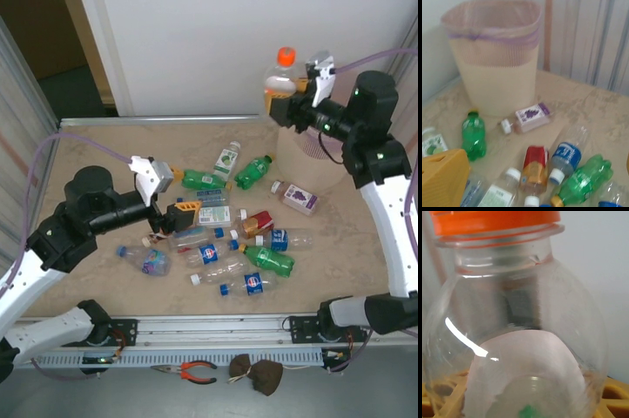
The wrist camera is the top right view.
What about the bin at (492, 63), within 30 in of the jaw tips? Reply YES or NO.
YES
